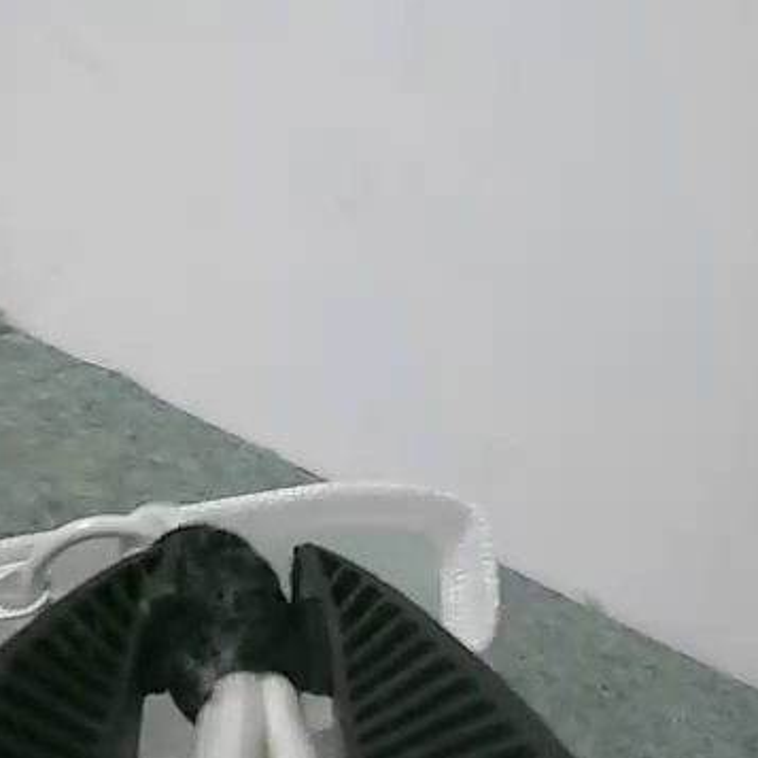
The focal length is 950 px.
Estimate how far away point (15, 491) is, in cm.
49.8
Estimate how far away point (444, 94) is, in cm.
46.3
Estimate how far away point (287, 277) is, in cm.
53.7
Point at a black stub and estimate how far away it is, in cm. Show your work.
Position in the image: (226, 618)
Edge pixels: (153, 623), (294, 623)
Size in pixels = 294 - 153 = 141 px
True size ≈ 1.7 cm
Distance = focal length · true size / size in pixels = 950 · 1.7 / 141 = 11.5 cm
